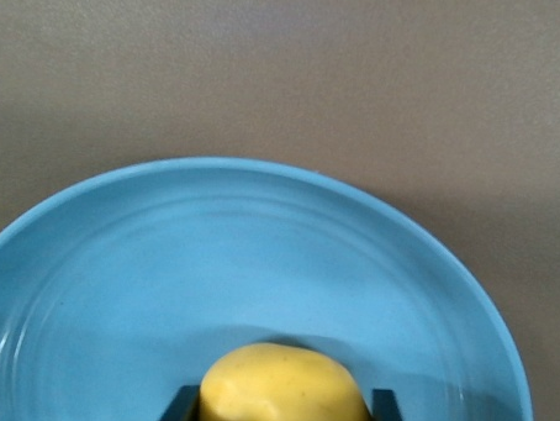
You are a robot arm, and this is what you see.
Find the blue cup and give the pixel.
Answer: not found
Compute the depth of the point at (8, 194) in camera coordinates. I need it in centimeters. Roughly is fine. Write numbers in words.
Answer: seventeen centimetres
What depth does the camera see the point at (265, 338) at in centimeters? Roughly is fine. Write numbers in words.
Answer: sixteen centimetres
